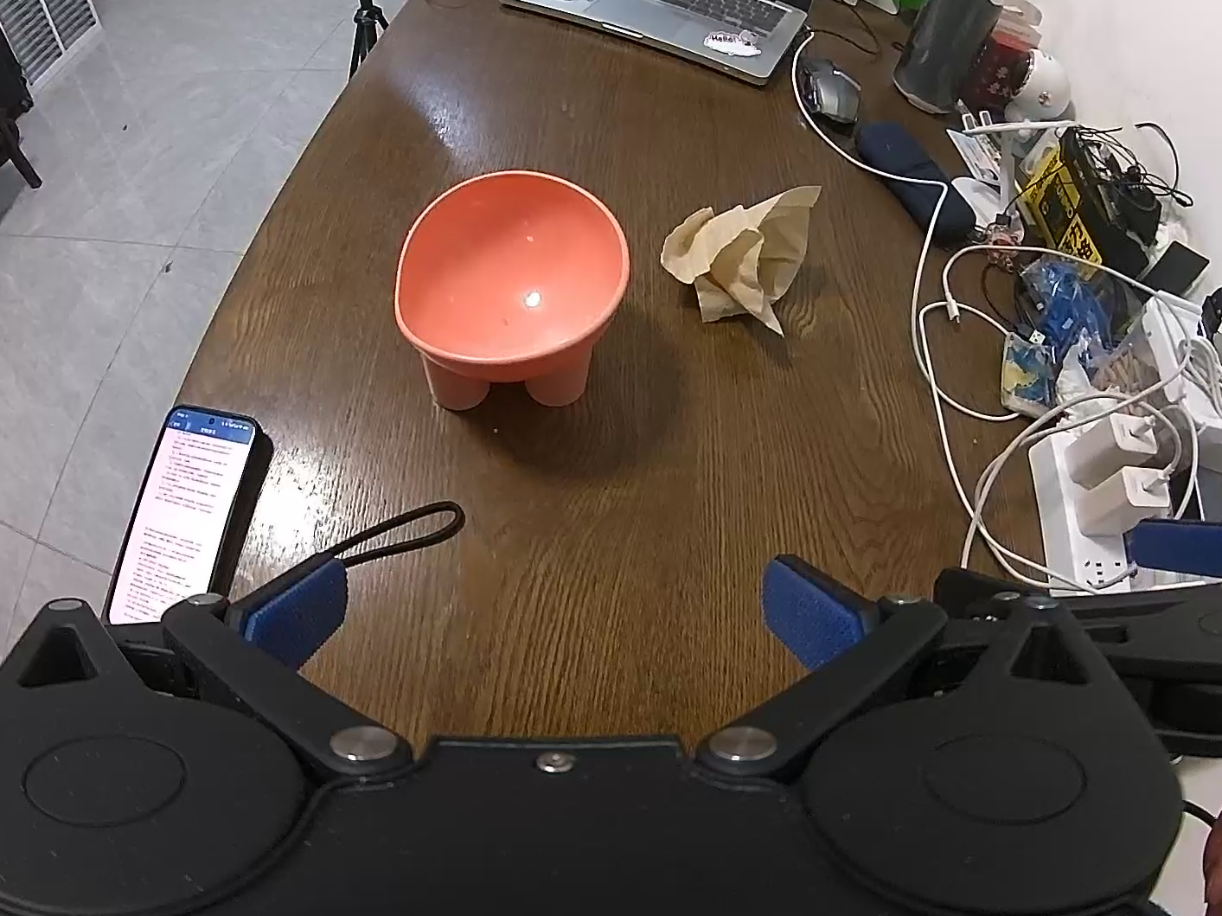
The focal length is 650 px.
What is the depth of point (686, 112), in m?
0.565
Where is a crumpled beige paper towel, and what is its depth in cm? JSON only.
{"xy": [747, 254], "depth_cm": 40.2}
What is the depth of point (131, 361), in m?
1.324
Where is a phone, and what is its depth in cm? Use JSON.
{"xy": [189, 511], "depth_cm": 36.3}
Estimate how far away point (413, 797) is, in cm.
5.3
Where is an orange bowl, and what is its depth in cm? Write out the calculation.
Pixel: (511, 272)
Edge pixels: (394, 294), (627, 286)
Size in the image = √((627 - 394)² + (294 - 286)²) = 233 px
Physical size ≈ 13.4 cm
Distance from the camera = focal length × physical size / size in the image = 650 × 13.4 / 233 = 37.4 cm
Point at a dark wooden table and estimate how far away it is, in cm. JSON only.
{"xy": [627, 507], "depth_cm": 38.3}
